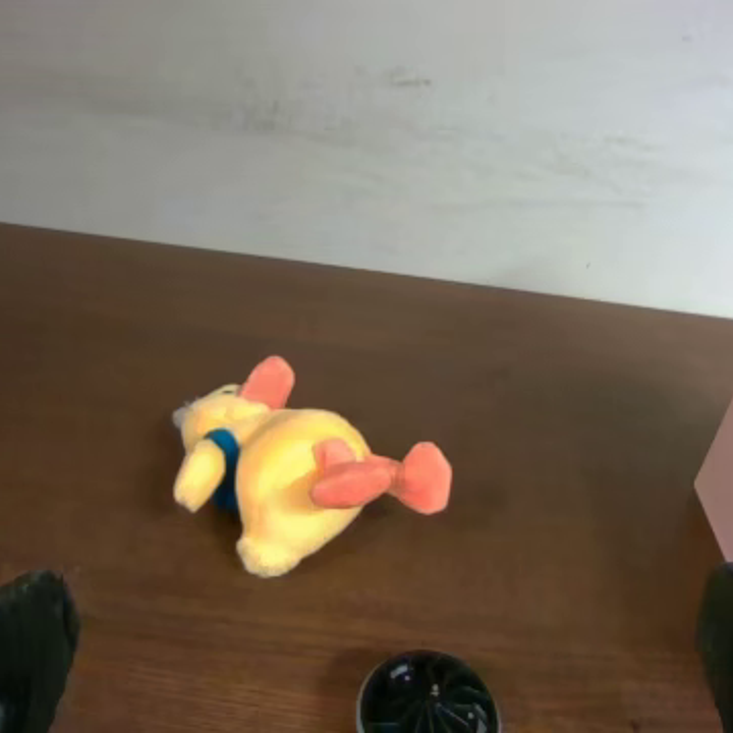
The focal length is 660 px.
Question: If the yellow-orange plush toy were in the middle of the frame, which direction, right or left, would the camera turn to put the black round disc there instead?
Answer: right

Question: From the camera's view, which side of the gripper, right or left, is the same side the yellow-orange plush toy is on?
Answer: left

